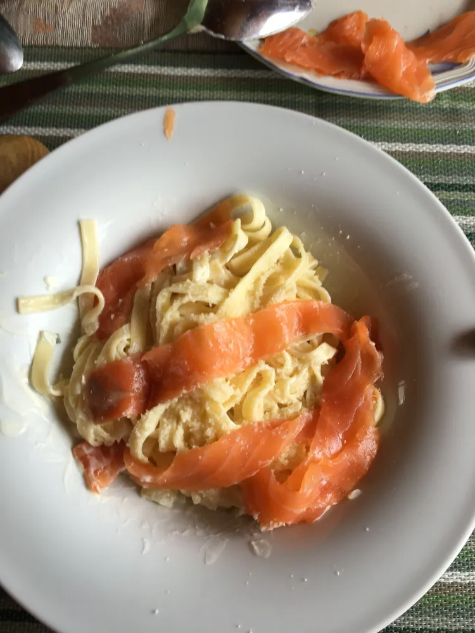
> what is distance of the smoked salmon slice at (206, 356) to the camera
34.9 cm
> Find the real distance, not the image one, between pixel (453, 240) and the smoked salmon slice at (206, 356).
13.2 cm
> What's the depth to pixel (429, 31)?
44.4 cm
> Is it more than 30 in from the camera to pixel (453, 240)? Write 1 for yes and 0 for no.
0
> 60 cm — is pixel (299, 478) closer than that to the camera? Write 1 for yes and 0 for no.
1
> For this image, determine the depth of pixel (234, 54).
44.7 cm
